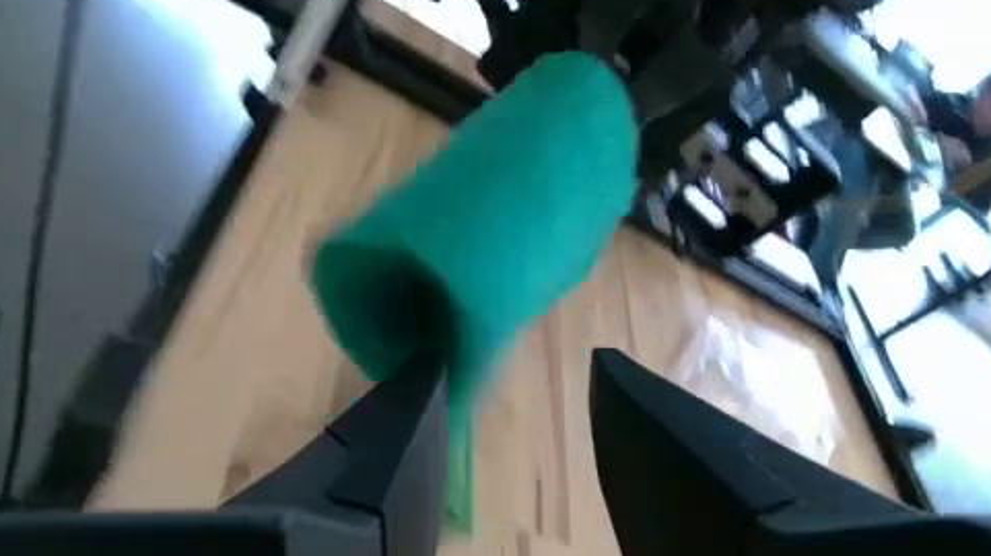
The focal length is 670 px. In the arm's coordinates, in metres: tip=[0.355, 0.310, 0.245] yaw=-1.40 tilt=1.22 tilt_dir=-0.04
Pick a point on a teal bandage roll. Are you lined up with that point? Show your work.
Teal bandage roll: pixel (479, 237)
Going straight down, the gripper lands: below the picture
Offset right in the picture ~ -0.013 m
Offset up in the picture ~ 0.017 m
Picture right, in the arm's axes = (cos(yaw), sin(yaw)) = (cos(-1.40), sin(-1.40)) = (0.170, -0.985)
Picture up, in the arm's axes = (-sin(yaw), cos(yaw)) = (0.985, 0.170)
Move = offset right * picture right + offset up * picture up = -0.013 * (0.170, -0.985) + 0.017 * (0.985, 0.170) = (0.015, 0.016) m
Target = tip + move = (0.355, 0.310) + (0.015, 0.016) = (0.370, 0.326) m
Length of the move = sqrt(0.015**2 + 0.016**2) = 0.022 m
Lined up (within 0.02 m)? 0.022 >= 0.02, so no
